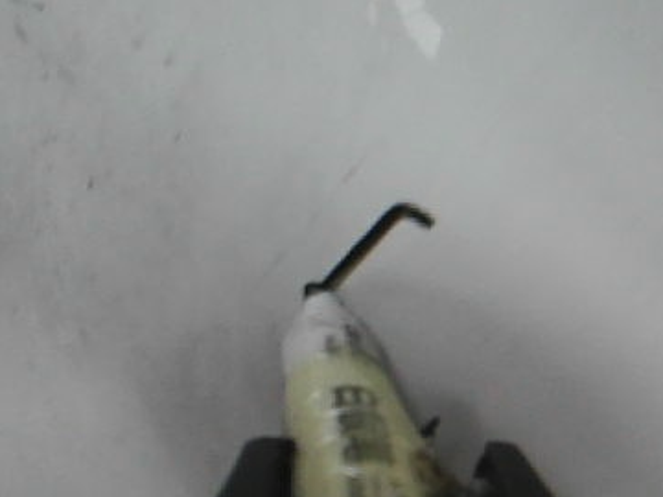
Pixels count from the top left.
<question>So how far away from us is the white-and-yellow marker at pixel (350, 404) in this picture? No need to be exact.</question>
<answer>103 millimeters.</answer>
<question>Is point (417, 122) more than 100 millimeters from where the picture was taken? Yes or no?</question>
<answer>Yes.</answer>
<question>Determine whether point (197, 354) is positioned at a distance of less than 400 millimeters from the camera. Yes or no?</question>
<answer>Yes.</answer>
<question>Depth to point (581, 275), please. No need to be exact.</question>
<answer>143 millimeters.</answer>
